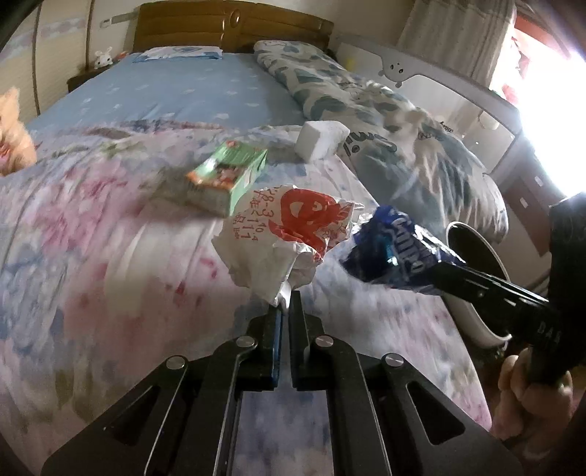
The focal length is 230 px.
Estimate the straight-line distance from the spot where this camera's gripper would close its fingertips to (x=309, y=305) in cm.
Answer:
3.9

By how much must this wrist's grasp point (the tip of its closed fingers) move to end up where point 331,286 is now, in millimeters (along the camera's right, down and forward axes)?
(40, 2, 46)

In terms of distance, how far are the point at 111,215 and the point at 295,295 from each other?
18.3cm

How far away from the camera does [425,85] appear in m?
0.791

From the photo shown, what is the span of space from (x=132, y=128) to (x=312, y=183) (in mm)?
429

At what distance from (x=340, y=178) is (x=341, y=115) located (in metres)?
0.287

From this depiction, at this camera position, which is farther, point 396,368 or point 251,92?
point 251,92

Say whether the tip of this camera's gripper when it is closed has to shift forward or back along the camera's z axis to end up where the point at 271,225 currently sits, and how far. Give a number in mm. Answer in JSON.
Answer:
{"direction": "back", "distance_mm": 21}

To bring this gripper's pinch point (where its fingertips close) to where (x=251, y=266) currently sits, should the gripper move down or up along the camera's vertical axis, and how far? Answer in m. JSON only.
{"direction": "up", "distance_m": 0.023}

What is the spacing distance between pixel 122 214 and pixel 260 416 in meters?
0.199

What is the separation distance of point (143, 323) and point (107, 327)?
3.0 centimetres

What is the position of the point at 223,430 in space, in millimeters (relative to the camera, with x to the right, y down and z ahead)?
(-14, 46, 39)

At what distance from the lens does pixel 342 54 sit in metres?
1.411

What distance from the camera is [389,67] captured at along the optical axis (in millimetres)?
993

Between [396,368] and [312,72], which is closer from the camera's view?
[396,368]

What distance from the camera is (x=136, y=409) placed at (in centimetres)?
4.2

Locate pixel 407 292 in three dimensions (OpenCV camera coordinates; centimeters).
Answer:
(12.0, 5.0, 18.9)

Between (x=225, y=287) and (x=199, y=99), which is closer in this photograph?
(x=225, y=287)

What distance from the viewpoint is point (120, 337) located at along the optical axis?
0.367 ft

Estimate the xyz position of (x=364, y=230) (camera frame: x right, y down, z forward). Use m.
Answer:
(0.051, -0.006, 0.135)

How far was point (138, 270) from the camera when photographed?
0.145 m

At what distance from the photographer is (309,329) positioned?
0.289 feet

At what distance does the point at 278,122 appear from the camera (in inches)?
22.20

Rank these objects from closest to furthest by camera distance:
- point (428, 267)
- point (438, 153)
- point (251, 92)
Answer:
point (428, 267)
point (438, 153)
point (251, 92)

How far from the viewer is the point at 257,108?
604mm

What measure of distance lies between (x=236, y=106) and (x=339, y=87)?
0.537 m

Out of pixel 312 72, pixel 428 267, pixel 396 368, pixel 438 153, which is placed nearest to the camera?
pixel 396 368
